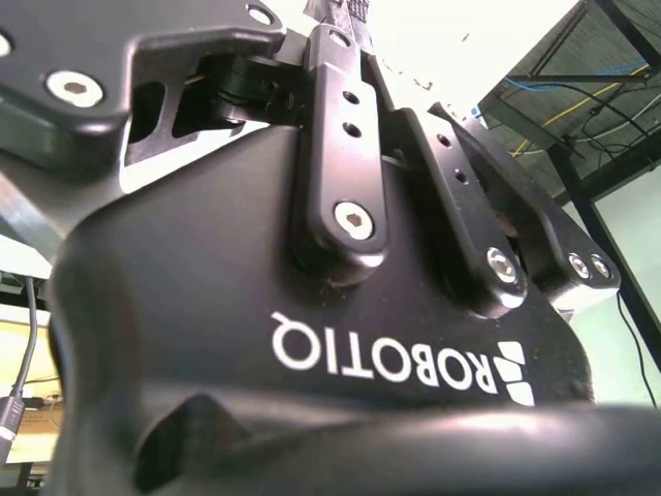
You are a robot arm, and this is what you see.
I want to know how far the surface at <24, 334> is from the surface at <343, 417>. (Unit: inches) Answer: 41.0 inches
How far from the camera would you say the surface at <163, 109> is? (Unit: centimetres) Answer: 10.0 centimetres
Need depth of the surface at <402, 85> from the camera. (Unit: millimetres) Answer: 133 millimetres
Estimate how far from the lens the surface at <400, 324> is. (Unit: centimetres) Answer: 7.7 centimetres
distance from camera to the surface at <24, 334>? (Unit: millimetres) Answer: 860 millimetres
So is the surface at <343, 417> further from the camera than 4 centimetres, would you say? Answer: yes
